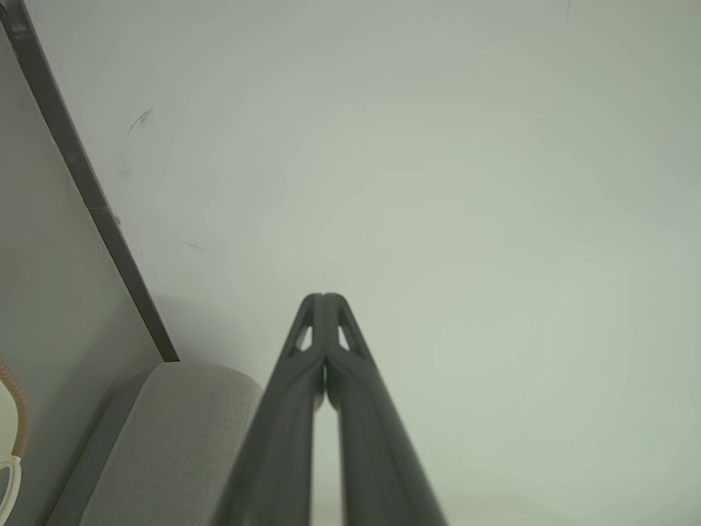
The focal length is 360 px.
Operator: Report the depth value at the spot at pixel 691,42. Answer in cm.
Robot: 50.6 cm
Operator: Report the depth value at the spot at pixel 471,86. Answer in cm.
Robot: 57.6 cm
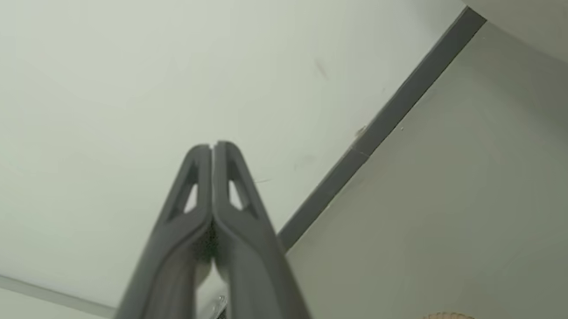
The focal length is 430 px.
Operator: Report the depth value at the spot at pixel 326,95. Answer in cm.
Robot: 83.8 cm
Operator: Report the depth value at the spot at pixel 417,314. Answer in cm.
Robot: 69.8 cm
